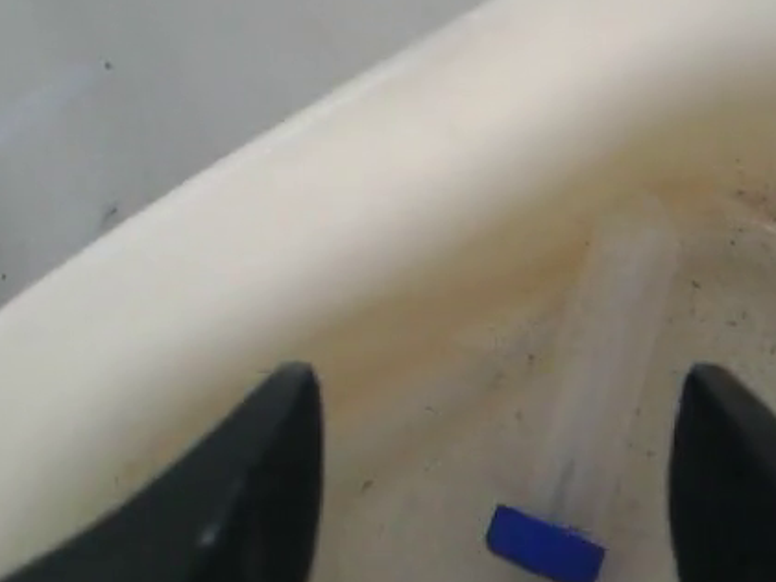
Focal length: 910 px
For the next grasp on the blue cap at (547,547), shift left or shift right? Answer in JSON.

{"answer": "right"}

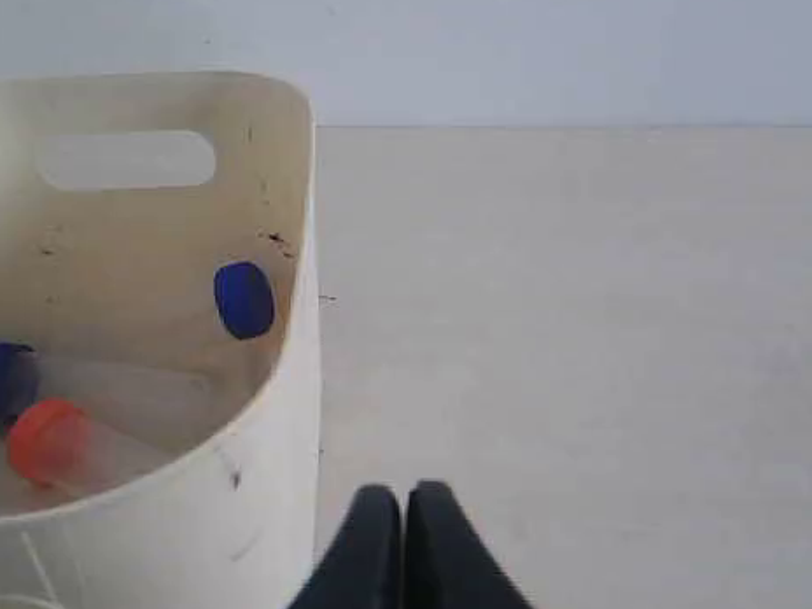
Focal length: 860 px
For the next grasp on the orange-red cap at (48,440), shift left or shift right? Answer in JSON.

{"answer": "left"}

